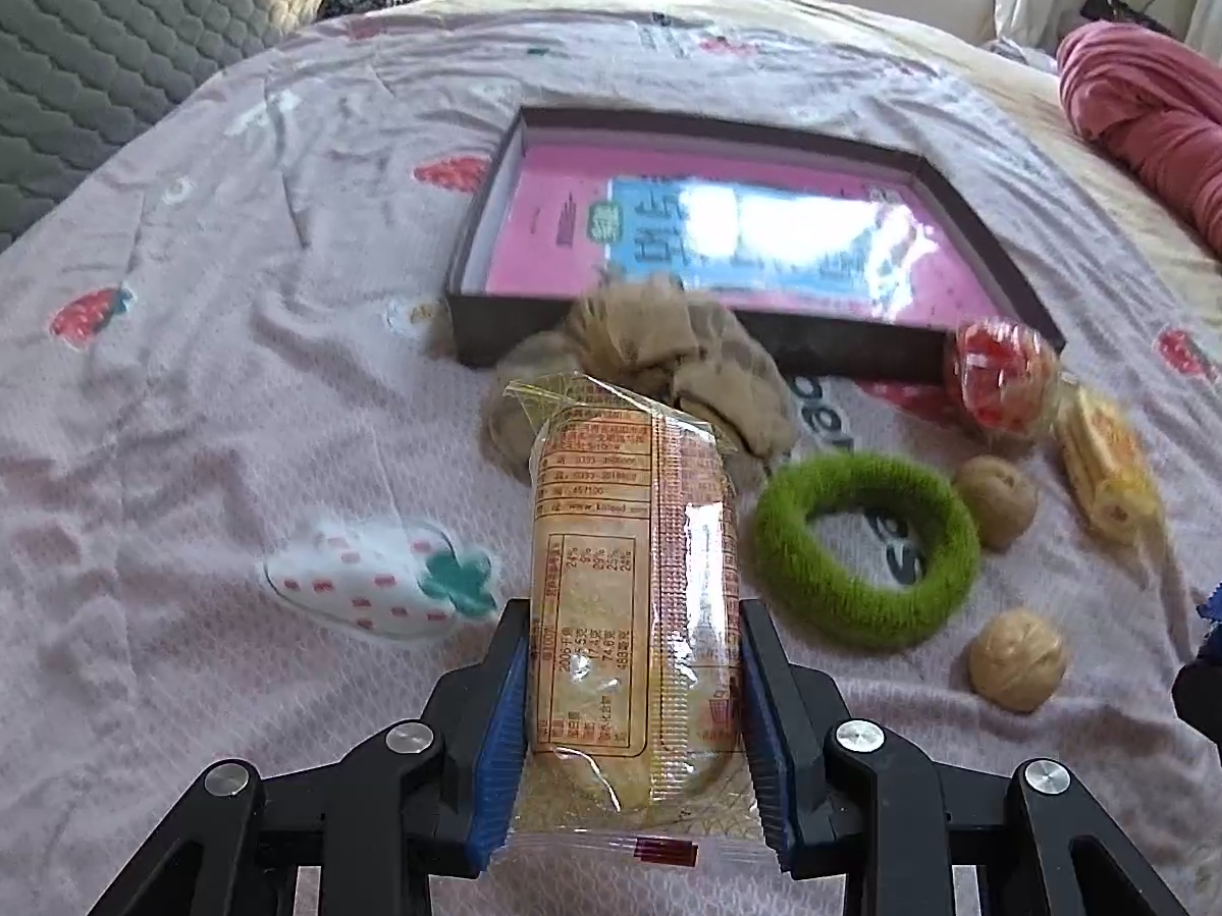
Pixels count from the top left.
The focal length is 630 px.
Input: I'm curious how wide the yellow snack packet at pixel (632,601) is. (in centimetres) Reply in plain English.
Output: In reality, the yellow snack packet at pixel (632,601) is 3.7 centimetres wide.
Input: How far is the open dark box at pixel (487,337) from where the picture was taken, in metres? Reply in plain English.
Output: The range from the camera to the open dark box at pixel (487,337) is 0.258 metres.
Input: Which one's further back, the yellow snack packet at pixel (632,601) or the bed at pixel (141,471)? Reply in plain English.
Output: Of the yellow snack packet at pixel (632,601) and the bed at pixel (141,471), the one sitting further away is the bed.
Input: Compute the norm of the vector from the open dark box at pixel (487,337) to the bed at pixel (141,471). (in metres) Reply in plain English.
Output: As the crow flies, the open dark box at pixel (487,337) to the bed at pixel (141,471) is 0.160 metres.
